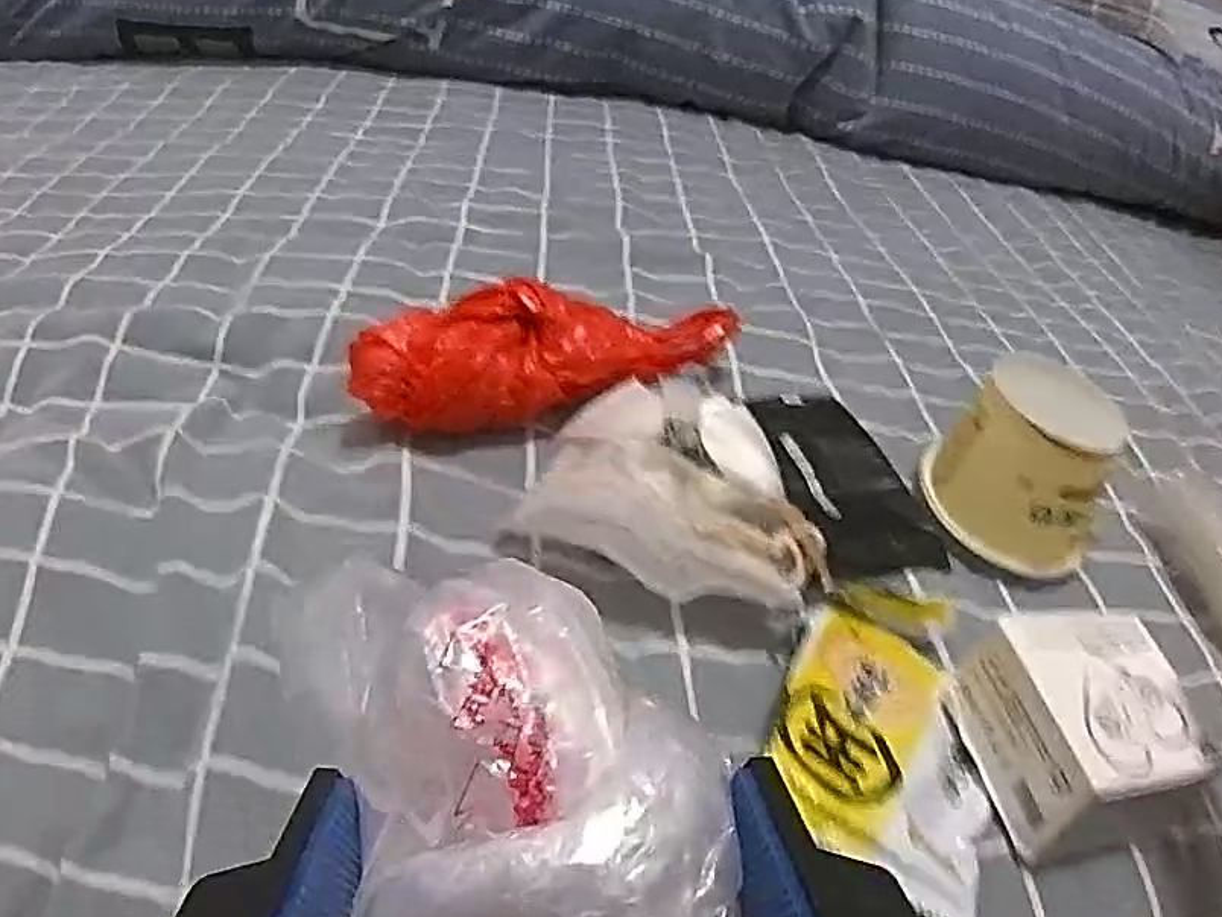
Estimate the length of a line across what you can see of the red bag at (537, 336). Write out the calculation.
Real span ≈ 5.8 cm
Edges: (519, 276), (560, 412)
Span in the image = √((560 − 519)² + (412 − 276)²) = 142 px
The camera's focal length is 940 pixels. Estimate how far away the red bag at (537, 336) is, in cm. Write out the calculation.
Distance = focal length × real span ÷ span in the image = 940 × 5.8 ÷ 142 = 38.4 cm
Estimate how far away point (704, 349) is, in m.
0.402
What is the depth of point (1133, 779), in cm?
22.5
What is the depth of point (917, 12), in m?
0.722
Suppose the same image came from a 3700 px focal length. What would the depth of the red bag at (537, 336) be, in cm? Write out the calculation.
Distance = focal length × real span ÷ span in the image = 3700 × 5.8 ÷ 142 = 151.1 cm
